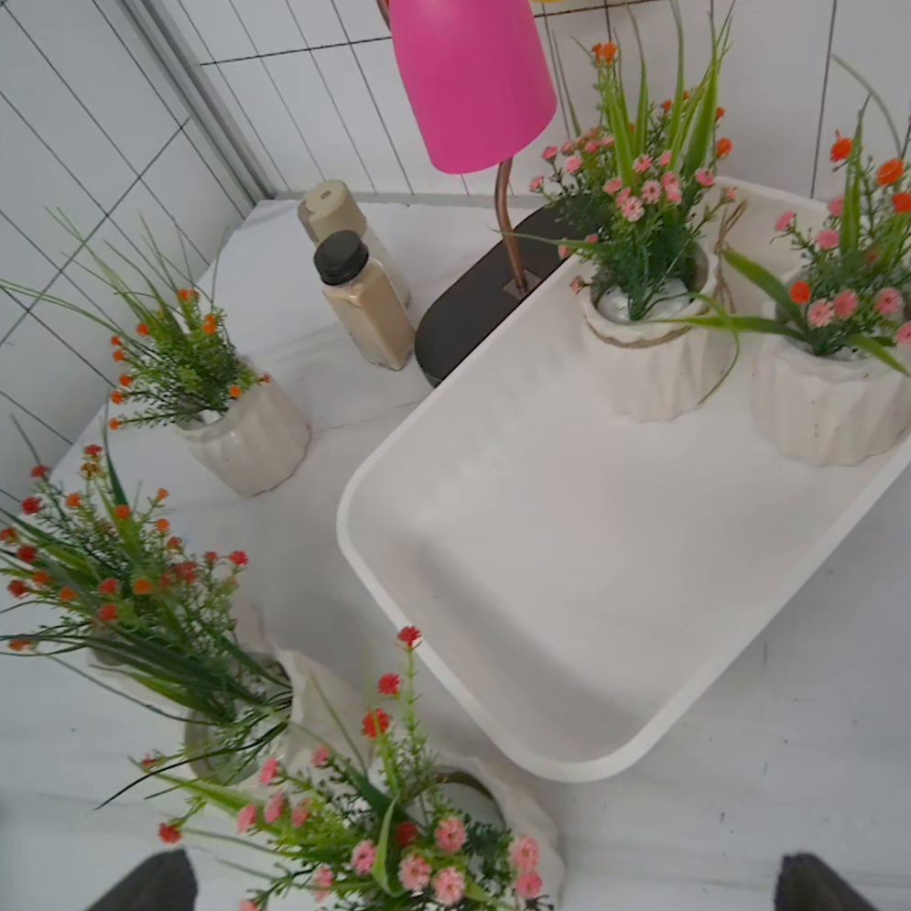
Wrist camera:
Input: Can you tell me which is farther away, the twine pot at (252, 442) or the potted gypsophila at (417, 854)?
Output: It would be the twine pot.
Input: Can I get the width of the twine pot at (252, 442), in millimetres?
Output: Around 89 millimetres, I'd say.
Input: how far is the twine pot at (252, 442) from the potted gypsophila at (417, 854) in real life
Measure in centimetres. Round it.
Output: 38 centimetres or so.
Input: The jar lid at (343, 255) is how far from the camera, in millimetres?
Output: The camera is 481 millimetres from the jar lid at (343, 255).
